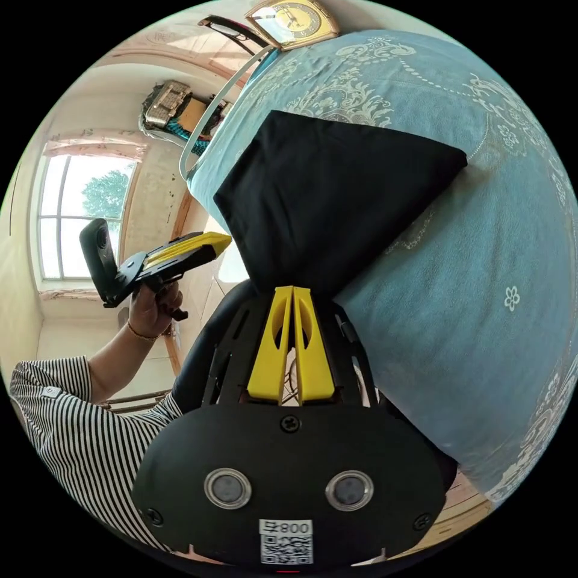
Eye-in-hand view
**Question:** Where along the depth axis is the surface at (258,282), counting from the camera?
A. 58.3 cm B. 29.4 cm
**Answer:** B.

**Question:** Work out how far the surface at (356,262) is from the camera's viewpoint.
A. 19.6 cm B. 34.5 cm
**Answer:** A.

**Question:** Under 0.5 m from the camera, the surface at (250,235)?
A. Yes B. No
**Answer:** A.

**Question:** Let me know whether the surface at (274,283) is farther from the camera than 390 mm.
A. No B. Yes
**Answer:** A.

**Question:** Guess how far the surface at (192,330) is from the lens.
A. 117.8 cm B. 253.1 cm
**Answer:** B.

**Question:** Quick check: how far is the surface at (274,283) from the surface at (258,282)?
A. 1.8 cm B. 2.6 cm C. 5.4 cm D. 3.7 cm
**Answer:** D.

